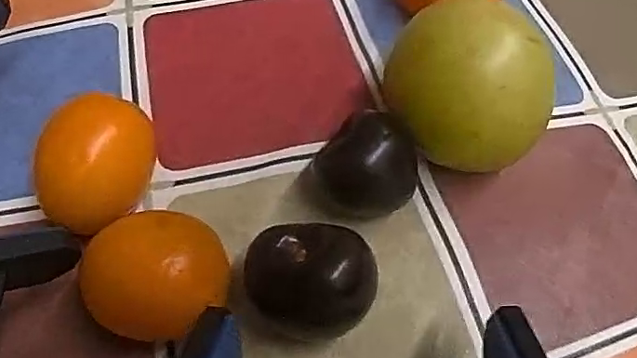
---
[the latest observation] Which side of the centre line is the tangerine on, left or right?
left
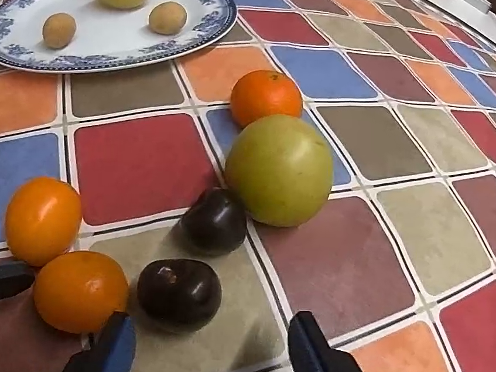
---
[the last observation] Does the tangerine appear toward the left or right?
left
